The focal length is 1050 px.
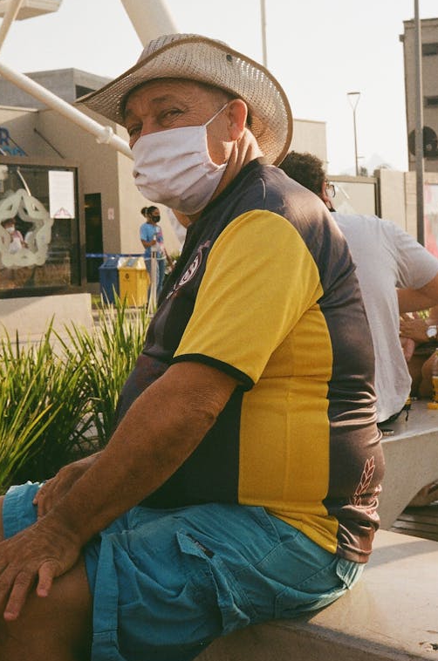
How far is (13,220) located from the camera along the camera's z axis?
12.1 metres

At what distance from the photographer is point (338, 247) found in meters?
2.09

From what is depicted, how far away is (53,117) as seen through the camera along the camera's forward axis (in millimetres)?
32958

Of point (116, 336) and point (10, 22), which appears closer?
point (116, 336)

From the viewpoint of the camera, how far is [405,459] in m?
4.02

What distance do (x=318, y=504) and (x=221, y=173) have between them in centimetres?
79

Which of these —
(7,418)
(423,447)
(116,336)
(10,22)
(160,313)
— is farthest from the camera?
(10,22)

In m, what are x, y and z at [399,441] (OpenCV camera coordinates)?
(0.67, 0.41, 3.95)

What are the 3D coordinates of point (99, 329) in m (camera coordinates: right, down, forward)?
(-0.80, -0.01, 7.00)

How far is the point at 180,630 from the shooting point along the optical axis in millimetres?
1907

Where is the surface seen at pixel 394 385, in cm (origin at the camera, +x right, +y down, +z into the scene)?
(70, 21, 417)

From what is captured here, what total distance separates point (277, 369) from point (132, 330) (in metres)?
4.63

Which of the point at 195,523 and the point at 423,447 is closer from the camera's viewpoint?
the point at 195,523

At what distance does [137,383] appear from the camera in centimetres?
222

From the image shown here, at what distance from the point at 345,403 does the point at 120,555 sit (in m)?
0.51

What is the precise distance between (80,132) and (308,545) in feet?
104

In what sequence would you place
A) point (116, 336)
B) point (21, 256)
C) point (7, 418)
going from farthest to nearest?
point (21, 256) > point (116, 336) > point (7, 418)

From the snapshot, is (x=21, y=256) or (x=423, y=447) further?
(x=21, y=256)

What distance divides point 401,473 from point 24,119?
1194 inches

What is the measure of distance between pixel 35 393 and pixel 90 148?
2777 cm

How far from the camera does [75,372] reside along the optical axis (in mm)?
5714

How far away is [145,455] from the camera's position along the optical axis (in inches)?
73.7

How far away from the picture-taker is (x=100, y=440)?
5777 mm
